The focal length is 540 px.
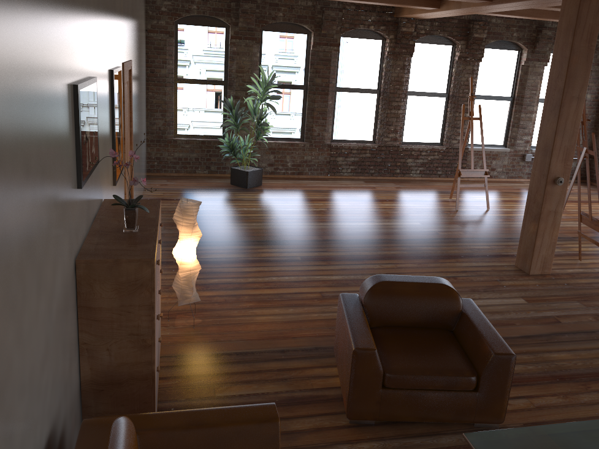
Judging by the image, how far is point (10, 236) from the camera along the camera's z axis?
5.72 ft

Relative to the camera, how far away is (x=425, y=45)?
34.0ft

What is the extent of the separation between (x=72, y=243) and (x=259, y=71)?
7.63 metres

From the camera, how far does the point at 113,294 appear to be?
116 inches

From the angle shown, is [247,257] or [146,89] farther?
[146,89]

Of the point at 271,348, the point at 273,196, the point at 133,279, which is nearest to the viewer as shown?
the point at 133,279

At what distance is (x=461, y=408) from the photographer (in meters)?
3.61

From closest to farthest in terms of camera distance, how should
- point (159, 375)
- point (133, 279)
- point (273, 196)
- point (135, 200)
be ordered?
point (133, 279), point (135, 200), point (159, 375), point (273, 196)

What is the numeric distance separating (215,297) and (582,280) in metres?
4.23

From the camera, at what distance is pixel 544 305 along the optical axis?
5.58 metres

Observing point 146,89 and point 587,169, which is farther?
point 146,89

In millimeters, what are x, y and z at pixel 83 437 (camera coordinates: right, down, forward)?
(-892, 881, 2304)

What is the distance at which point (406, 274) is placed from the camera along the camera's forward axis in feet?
20.2

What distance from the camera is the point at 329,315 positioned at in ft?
16.7

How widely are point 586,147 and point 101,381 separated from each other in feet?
18.5

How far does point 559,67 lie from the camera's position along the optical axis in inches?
227

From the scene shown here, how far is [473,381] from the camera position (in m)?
3.56

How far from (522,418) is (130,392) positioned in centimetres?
261

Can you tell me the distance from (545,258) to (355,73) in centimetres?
541

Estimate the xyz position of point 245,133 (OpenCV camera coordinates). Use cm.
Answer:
(-100, -168, 999)

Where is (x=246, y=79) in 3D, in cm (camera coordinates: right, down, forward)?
(-95, -262, 968)

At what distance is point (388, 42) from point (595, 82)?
15.5ft

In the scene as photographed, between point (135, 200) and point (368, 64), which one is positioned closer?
point (135, 200)
